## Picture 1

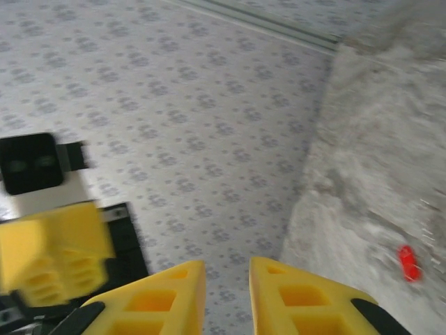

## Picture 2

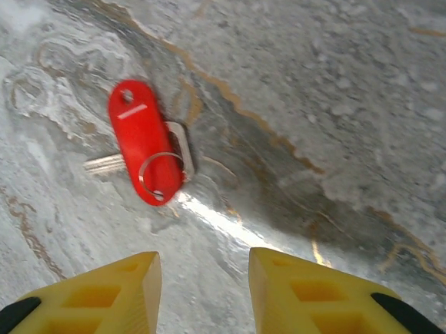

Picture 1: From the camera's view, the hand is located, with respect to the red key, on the left.
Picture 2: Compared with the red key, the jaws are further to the right in the image.
